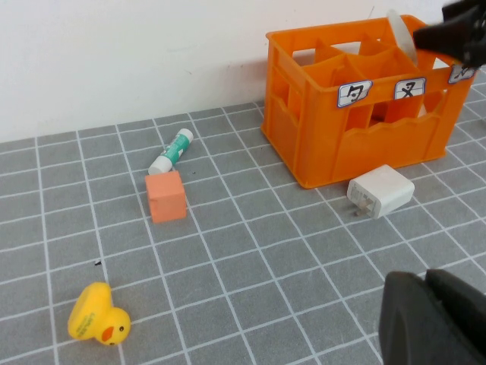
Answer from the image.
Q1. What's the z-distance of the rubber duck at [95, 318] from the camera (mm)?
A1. 362

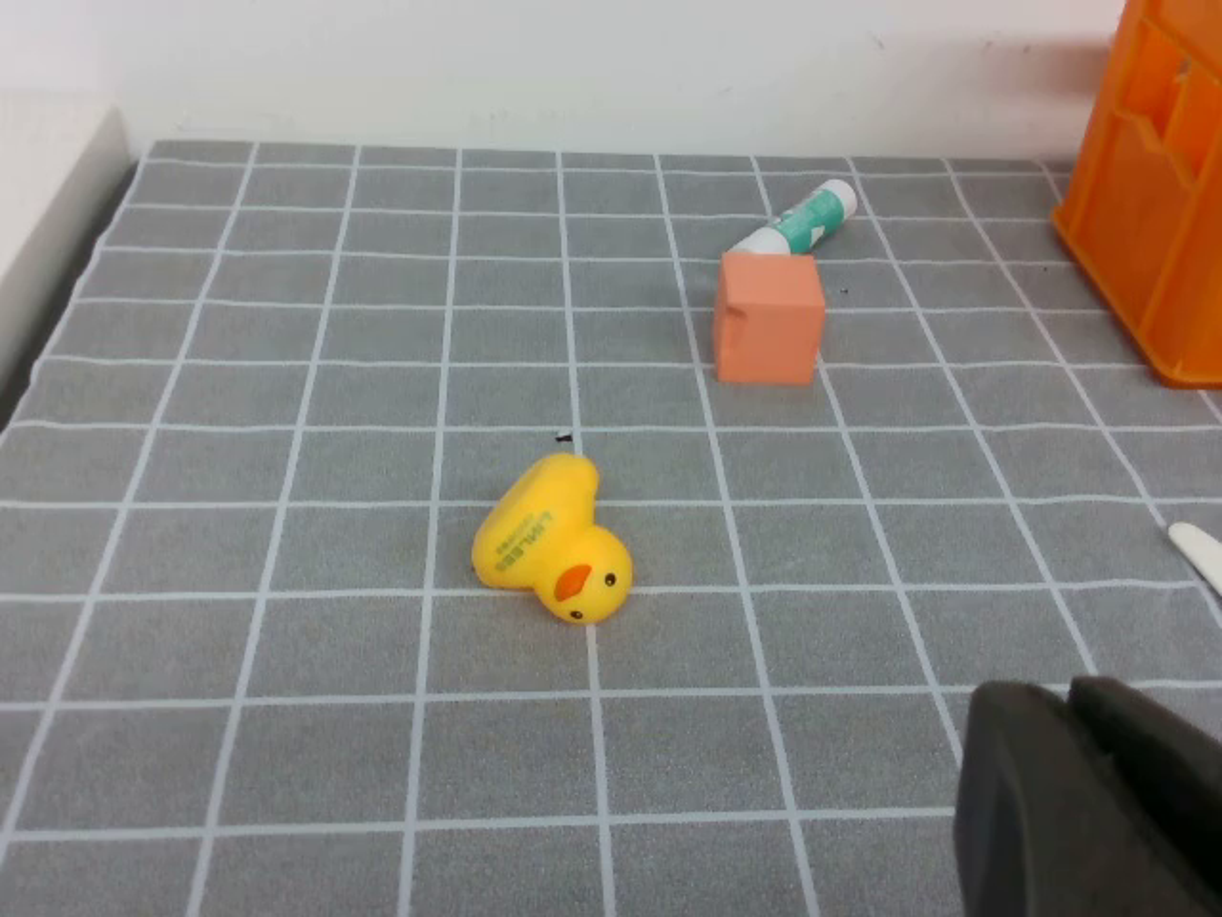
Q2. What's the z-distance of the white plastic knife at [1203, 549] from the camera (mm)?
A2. 387

